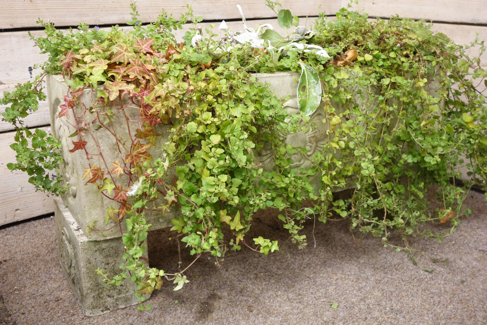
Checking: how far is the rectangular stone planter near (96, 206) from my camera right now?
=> Relative to the camera, the rectangular stone planter near (96, 206) sits at a depth of 36.9 in.
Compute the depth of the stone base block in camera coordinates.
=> The stone base block has a depth from the camera of 37.9 in.
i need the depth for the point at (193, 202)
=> In this image, the depth of the point at (193, 202) is roughly 36.2 in.
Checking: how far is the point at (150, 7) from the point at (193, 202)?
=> As the crow flies, the point at (150, 7) to the point at (193, 202) is 25.5 in.
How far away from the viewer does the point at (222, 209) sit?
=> In this image, the depth of the point at (222, 209) is roughly 38.4 in.
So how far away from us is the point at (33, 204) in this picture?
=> Along the camera's viewing axis, the point at (33, 204) is 53.7 in out.
